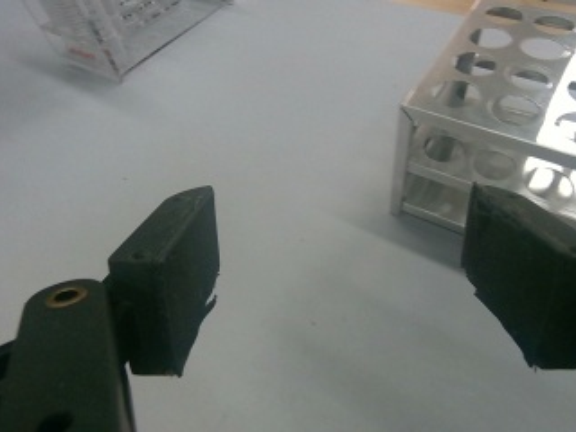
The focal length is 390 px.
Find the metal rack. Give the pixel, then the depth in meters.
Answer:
[564,108], 0.142 meters

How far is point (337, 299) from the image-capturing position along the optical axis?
18.7 cm

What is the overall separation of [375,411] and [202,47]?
0.318 meters

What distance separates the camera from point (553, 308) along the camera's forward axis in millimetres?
69

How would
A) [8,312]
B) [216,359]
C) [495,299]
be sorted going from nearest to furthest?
[495,299], [216,359], [8,312]

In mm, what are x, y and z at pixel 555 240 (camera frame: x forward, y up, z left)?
(70, -5, -50)

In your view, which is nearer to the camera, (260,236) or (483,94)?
(483,94)

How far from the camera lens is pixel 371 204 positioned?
219 mm

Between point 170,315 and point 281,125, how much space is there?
0.706 ft

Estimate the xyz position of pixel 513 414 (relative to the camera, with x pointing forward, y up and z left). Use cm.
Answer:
(14.7, -7.8, -8.9)

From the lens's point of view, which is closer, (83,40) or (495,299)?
(495,299)

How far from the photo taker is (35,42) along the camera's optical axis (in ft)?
1.279

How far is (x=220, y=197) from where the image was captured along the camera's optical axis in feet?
0.778

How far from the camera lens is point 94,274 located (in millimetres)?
215

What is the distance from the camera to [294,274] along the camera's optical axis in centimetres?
19.9

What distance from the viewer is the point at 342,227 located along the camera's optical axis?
212 millimetres

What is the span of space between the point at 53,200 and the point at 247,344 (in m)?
0.163

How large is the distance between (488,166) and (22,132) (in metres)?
0.318
